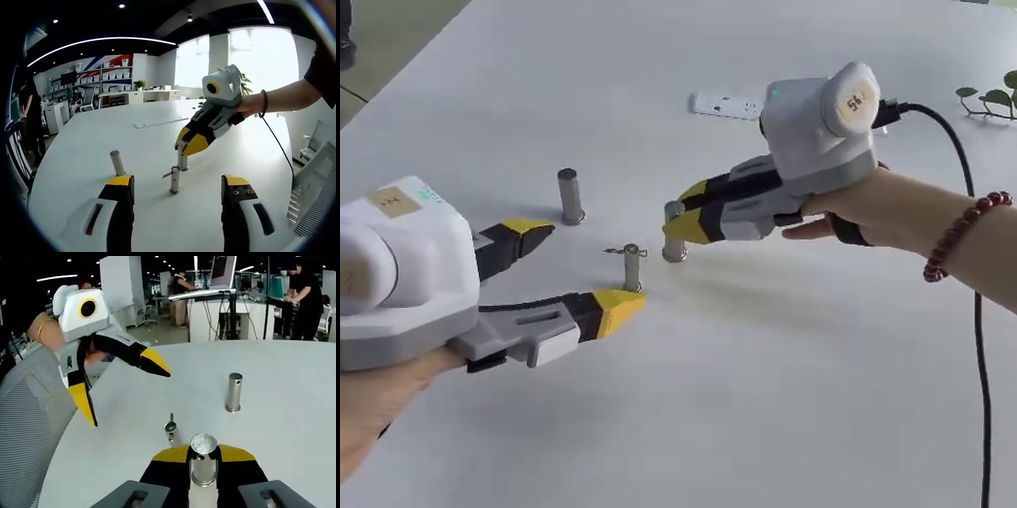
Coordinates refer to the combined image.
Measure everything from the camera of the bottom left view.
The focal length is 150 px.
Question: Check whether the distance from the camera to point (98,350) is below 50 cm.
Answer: Yes.

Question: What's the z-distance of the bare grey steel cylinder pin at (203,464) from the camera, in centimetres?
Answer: Estimated at 10.4 cm.

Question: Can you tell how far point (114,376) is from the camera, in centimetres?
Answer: The depth is 39.7 cm.

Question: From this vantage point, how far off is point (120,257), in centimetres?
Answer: Estimated at 293.1 cm.

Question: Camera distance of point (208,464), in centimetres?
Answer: It's about 10.4 cm away.

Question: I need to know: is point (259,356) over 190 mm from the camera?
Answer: Yes.

